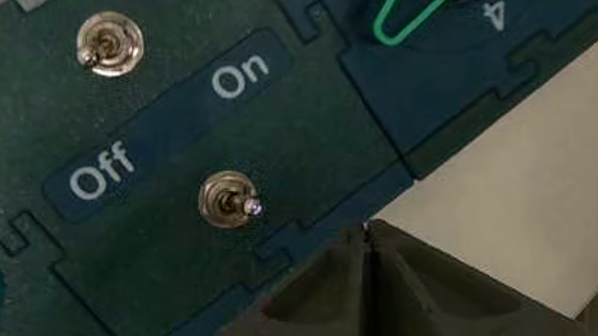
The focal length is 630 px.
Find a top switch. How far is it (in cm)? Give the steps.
Location: (107, 45)
Edge pixels: (77, 44), (144, 44)
Span in the image = 144 - 77 = 67 px
Physical span: about 1.9 cm
Distance = focal length * physical span / span in the image = 630 * 1.9 / 67 = 17.9 cm
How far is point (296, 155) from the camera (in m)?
0.208
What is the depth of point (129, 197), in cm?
19.4
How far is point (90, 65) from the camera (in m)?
0.184
